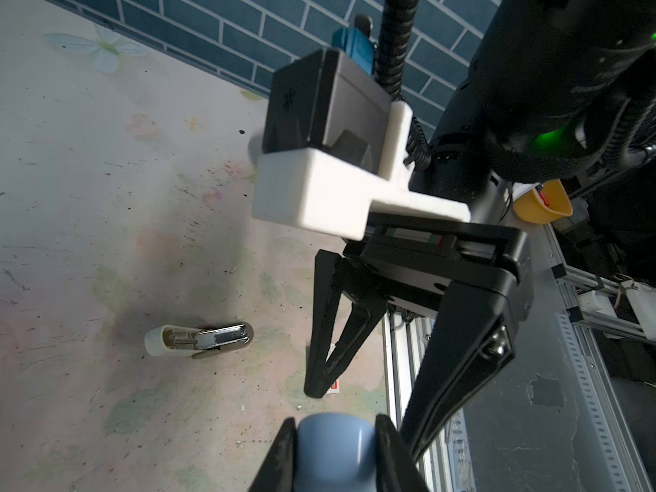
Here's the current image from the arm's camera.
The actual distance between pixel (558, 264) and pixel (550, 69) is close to 31 in.
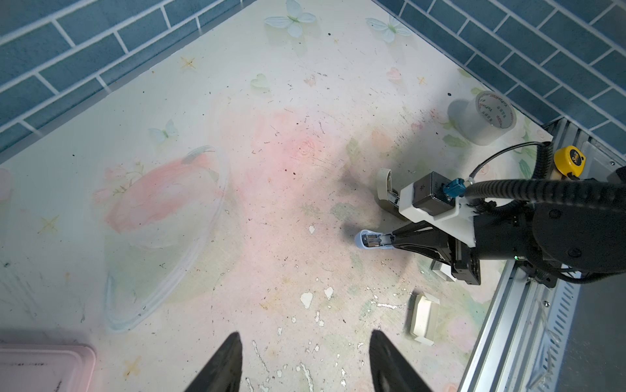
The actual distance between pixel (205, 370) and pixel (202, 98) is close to 17 in.
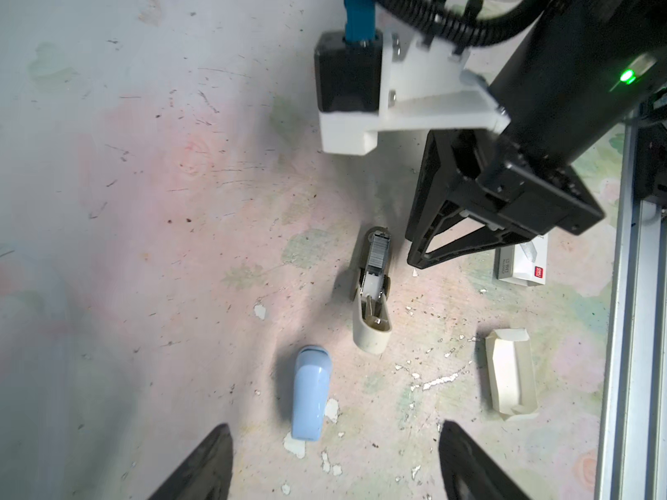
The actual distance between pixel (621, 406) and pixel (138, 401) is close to 16 in.
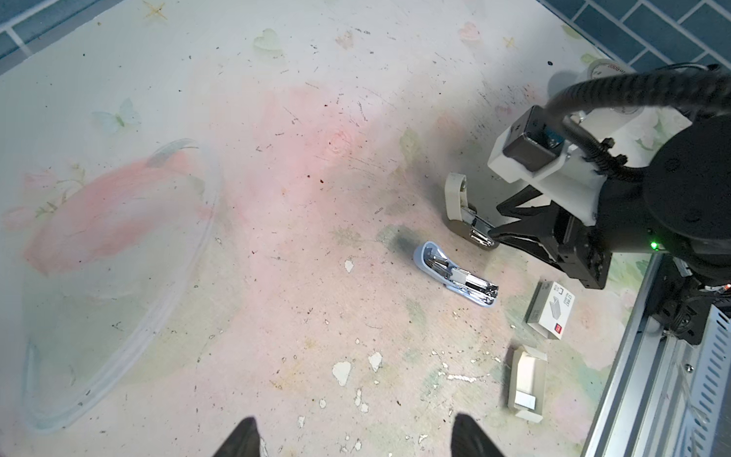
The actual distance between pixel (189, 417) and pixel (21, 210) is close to 10 in.
